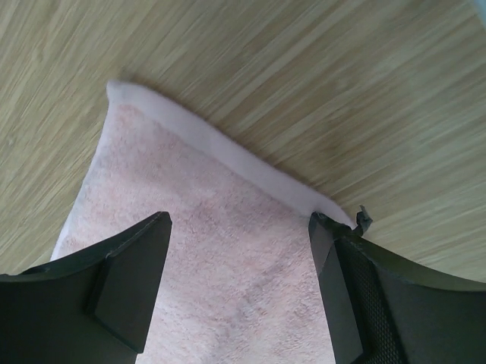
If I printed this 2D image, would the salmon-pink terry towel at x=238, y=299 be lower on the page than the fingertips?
Yes.
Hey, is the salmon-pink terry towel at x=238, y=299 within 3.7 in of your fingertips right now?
Yes.
